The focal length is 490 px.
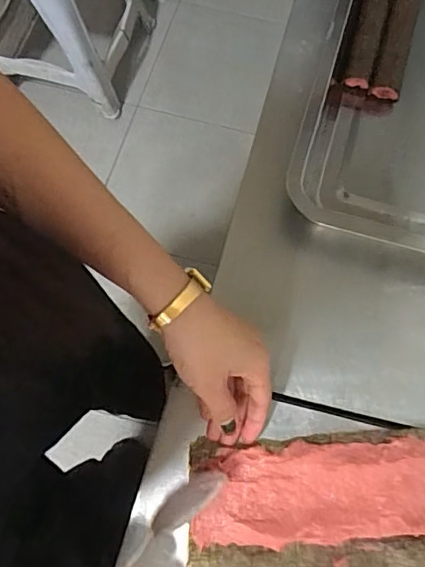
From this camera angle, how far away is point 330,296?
1.471 feet

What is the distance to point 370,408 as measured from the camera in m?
0.418

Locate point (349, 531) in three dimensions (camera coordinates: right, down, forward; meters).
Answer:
(0.103, 0.180, 0.380)

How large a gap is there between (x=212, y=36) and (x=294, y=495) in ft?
4.534

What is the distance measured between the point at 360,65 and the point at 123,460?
97.5cm

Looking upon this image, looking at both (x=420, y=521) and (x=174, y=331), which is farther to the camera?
(x=420, y=521)

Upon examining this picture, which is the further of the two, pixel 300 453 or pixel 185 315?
pixel 300 453

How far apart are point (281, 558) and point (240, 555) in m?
0.030

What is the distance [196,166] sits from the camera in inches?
52.44

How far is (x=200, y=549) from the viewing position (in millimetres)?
396

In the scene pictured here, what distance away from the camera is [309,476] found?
0.392m

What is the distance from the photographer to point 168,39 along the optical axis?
1440 mm

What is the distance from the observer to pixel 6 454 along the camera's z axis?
1.128 metres

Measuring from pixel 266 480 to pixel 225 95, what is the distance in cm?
122.7

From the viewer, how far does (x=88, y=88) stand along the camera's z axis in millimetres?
1266

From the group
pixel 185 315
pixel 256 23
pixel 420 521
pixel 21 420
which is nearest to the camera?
pixel 185 315

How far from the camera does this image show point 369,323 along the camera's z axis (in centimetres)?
42.7

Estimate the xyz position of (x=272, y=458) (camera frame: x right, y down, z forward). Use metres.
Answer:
(0.049, 0.132, 0.398)

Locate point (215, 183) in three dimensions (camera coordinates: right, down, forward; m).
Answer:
(0.011, -0.272, 1.317)

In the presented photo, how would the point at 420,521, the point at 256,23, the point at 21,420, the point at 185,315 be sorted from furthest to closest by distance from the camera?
the point at 256,23 > the point at 21,420 > the point at 420,521 > the point at 185,315

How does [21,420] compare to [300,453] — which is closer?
[300,453]

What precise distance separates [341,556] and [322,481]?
54 millimetres

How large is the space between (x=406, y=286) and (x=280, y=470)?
0.191m
